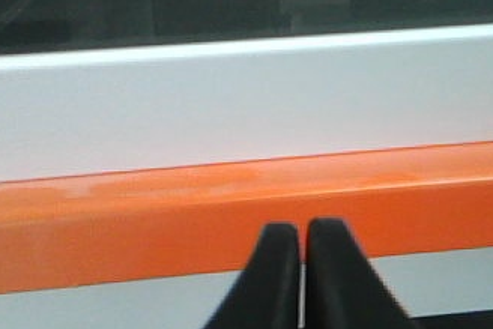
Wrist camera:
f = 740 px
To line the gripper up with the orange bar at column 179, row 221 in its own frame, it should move 3cm left and 4cm down.
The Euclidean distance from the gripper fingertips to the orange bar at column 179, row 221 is 9cm.
